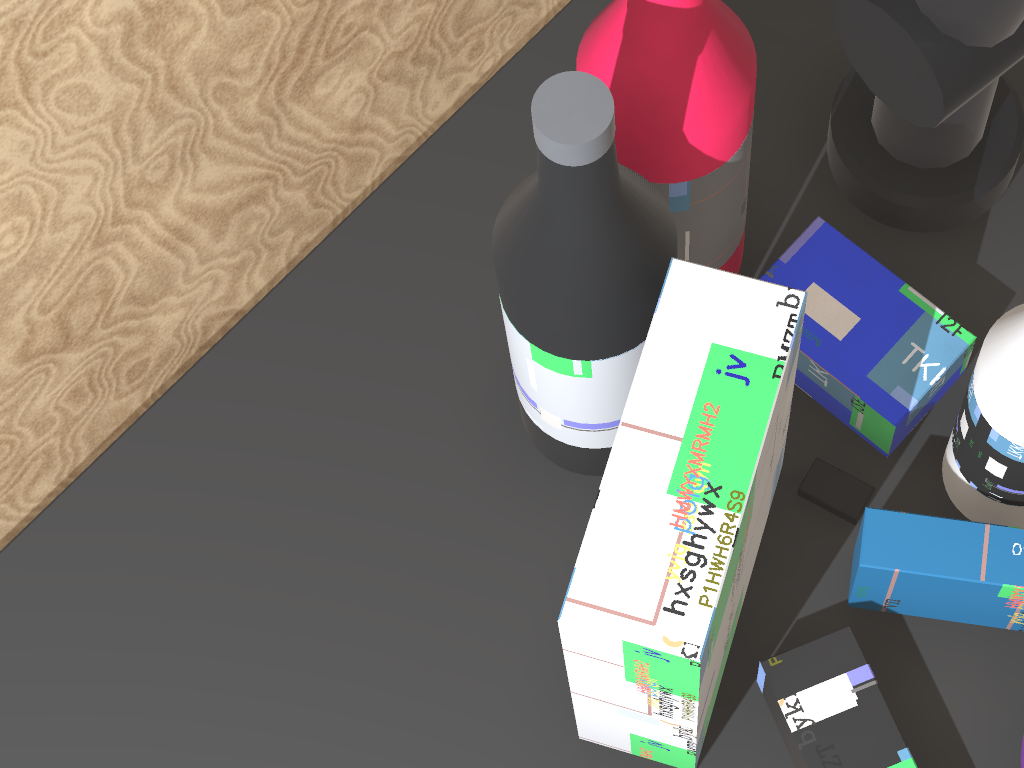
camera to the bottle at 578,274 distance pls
Estimated at 0.862m.
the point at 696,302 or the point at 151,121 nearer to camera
The point at 696,302, I think.
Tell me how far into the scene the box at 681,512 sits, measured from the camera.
The depth is 0.826m.
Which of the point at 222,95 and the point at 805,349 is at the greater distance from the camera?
The more distant is the point at 222,95.
